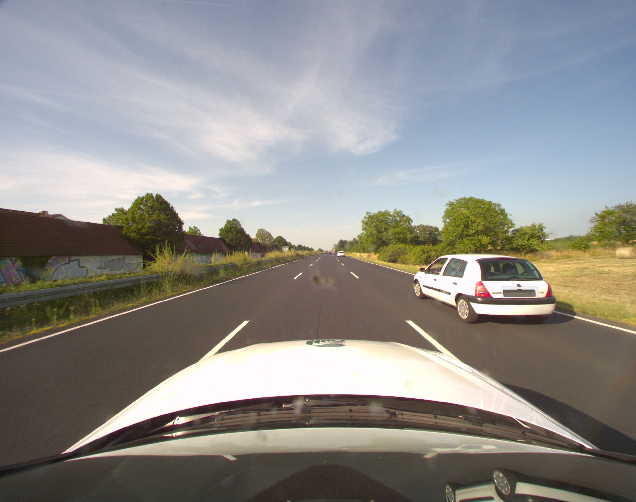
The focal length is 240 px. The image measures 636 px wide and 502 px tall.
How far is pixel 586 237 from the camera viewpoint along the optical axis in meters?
34.5

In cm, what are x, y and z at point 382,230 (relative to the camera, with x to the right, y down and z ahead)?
(1038, -324, 4082)

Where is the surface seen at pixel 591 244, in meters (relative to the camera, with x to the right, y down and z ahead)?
(42.51, -0.83, 37.53)

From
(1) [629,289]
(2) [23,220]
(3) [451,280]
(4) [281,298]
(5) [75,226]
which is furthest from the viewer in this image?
(5) [75,226]

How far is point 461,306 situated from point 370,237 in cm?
3554

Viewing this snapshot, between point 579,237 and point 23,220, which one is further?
point 579,237

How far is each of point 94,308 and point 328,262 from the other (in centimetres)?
2549

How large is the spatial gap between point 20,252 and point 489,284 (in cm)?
3346

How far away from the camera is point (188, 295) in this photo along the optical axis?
27.9 ft

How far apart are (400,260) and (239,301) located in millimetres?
26102

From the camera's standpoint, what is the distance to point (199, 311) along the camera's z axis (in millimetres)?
6258

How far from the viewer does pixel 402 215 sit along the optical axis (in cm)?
4281

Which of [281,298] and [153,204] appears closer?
[281,298]

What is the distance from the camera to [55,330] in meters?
4.82

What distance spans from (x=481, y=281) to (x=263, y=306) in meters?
5.16

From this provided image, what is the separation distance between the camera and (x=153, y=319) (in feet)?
18.3

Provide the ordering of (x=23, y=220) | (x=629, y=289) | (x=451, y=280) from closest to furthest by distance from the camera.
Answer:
1. (x=451, y=280)
2. (x=629, y=289)
3. (x=23, y=220)

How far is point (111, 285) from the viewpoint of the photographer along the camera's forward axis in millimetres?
7881

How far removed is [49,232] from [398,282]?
112ft

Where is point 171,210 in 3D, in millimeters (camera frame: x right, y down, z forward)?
(-23714, -5976, 37302)

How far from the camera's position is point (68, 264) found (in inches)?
963

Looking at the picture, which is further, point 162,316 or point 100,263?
point 100,263

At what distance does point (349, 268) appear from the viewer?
20446 mm
